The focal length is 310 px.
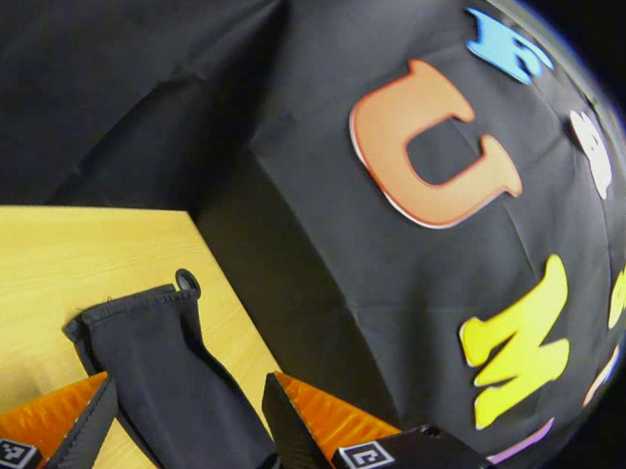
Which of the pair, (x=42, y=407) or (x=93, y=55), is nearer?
(x=42, y=407)

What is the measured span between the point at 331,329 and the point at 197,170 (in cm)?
41.5

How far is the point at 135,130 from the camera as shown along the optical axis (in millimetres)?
503

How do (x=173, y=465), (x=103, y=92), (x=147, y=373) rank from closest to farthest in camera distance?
(x=173, y=465) < (x=147, y=373) < (x=103, y=92)

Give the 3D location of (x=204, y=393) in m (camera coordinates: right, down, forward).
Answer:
(-0.105, 0.197, 0.276)

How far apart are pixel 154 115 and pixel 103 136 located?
4.58 inches

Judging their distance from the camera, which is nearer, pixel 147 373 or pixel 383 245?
pixel 147 373

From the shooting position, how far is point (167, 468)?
168 millimetres

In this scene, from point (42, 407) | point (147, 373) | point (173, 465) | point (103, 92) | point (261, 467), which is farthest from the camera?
point (103, 92)

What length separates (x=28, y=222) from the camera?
0.193 metres

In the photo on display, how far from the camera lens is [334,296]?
0.503 metres

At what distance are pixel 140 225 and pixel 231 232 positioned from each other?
18.3 centimetres

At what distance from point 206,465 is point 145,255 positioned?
30.6cm

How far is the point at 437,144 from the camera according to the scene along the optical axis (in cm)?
50.5

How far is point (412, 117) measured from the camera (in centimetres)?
50.7

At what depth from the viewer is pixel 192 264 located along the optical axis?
46.8 centimetres

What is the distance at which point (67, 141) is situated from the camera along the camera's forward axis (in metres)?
0.426

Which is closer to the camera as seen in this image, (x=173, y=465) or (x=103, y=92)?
(x=173, y=465)

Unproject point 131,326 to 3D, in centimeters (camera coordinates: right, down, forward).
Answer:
(-16.7, 10.0, 23.9)

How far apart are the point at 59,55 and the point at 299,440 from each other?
587 mm

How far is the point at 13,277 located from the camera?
15.0 centimetres

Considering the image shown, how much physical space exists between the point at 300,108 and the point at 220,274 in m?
0.374

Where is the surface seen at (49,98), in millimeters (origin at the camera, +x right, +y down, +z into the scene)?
(-409, -289, 328)
